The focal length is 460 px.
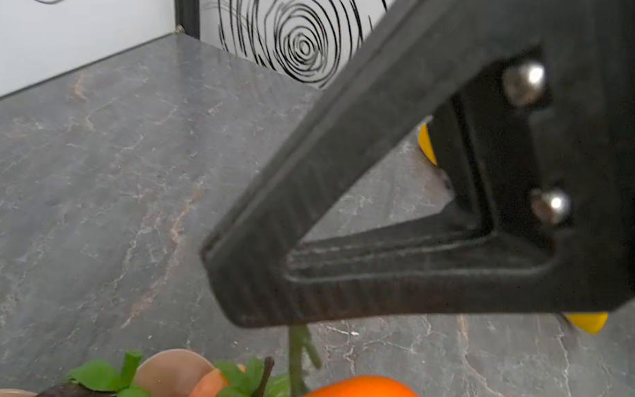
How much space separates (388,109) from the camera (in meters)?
0.079

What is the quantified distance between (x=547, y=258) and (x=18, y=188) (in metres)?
0.465

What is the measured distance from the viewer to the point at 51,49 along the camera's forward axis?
2.016ft

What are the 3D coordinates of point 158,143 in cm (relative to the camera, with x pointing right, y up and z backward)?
(-17.6, 5.3, -51.5)

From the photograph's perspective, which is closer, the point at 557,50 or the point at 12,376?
the point at 557,50

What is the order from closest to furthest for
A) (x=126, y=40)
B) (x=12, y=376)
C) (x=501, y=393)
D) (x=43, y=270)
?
(x=12, y=376)
(x=501, y=393)
(x=43, y=270)
(x=126, y=40)

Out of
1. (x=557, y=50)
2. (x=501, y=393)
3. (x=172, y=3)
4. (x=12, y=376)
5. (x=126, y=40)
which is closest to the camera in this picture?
(x=557, y=50)

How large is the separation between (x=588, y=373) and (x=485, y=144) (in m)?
0.351

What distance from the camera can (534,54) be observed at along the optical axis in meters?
0.077

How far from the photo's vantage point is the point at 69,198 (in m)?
0.426

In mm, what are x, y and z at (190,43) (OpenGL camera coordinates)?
(-192, 212, -723)

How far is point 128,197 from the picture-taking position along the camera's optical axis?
439mm

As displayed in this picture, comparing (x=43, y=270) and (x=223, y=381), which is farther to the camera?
(x=43, y=270)

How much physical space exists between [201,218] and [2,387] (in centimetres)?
20.1

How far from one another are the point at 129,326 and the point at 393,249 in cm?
28.9

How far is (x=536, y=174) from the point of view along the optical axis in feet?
0.277

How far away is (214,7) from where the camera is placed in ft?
2.566

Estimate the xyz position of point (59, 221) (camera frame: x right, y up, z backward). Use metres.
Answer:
(-0.227, -0.021, -0.401)

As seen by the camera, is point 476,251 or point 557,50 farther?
point 476,251

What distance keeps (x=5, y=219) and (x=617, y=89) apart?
44.9cm

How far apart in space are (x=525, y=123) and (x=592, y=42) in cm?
1.4

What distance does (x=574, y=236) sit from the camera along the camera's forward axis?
0.085 meters

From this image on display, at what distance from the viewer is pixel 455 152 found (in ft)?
0.356
